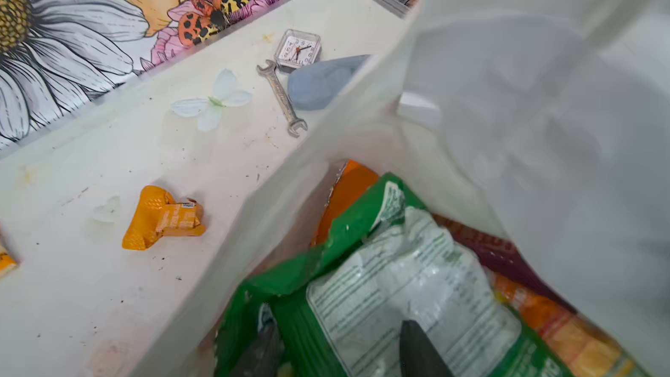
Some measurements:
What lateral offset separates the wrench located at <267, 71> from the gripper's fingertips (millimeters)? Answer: 108 mm to the left, approximately.
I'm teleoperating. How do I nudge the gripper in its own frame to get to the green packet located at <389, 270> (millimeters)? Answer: In the end effector's own frame, reaching the green packet located at <389, 270> takes a move of 17 mm to the right, 21 mm up and 9 mm forward.
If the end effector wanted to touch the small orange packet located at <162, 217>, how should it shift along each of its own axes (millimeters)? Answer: You'd move 197 mm to the left, 94 mm down and 210 mm forward.
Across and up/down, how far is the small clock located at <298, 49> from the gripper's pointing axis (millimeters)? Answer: The in-plane displacement from the gripper axis to the small clock located at <298, 49> amounts to 58 mm to the left and 55 mm up.
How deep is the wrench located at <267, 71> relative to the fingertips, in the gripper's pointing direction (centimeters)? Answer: Roughly 40.6 cm ahead of the tips.
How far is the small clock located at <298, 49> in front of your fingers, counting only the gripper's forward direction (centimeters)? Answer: 40.9 cm more.
